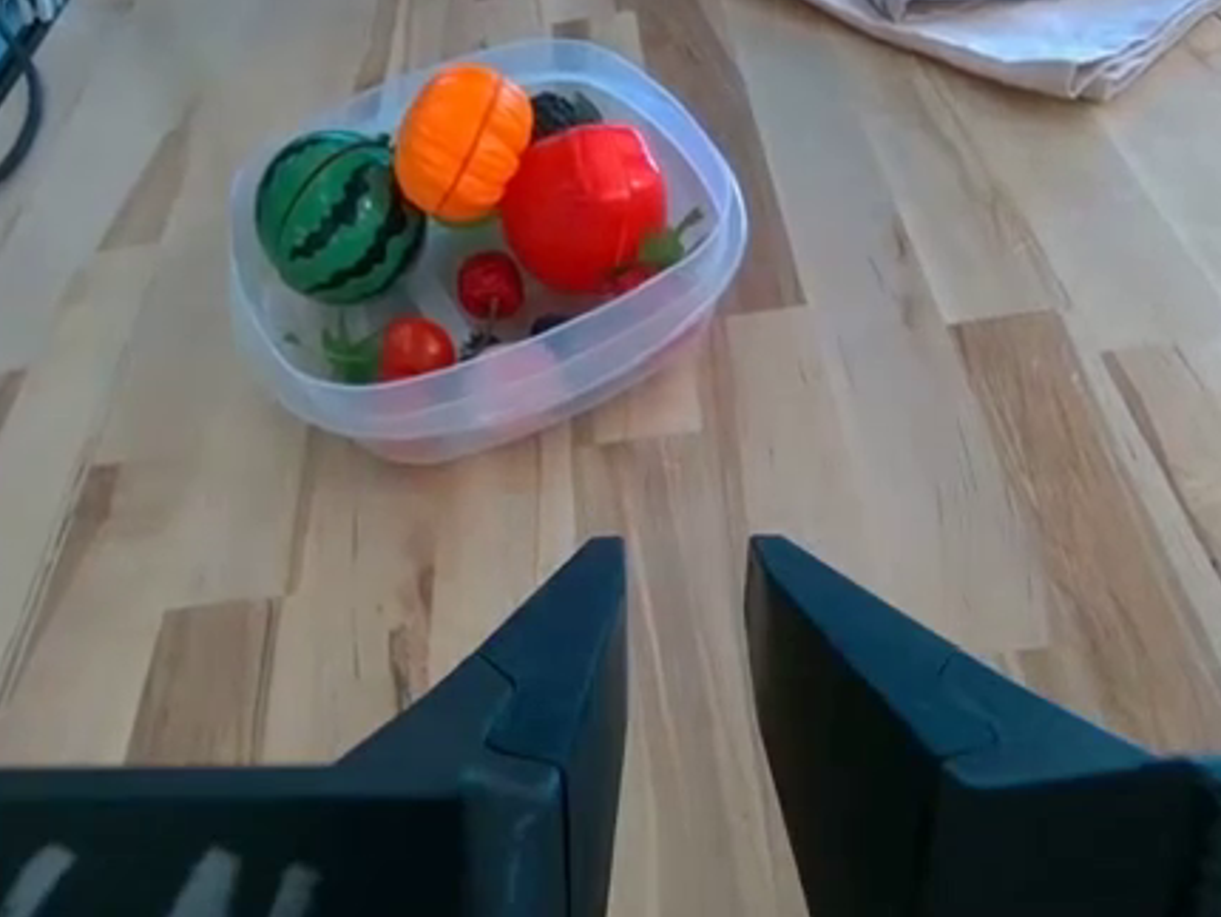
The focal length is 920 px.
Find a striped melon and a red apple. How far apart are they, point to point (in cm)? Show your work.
Striped melon: pixel (333, 211), depth ≈ 30.0 cm
Red apple: pixel (589, 200), depth ≈ 29.3 cm
Offset in the image plane ≈ 8.4 cm
Depth offset = 30.0 − 29.3 = 0.7 cm
Straight-line distance = √(offset in the image plane² + depth offset²) = √(8.4² + 0.7²) = 8.4 cm
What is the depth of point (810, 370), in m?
0.305
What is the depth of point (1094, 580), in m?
0.246
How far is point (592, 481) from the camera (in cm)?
28.8
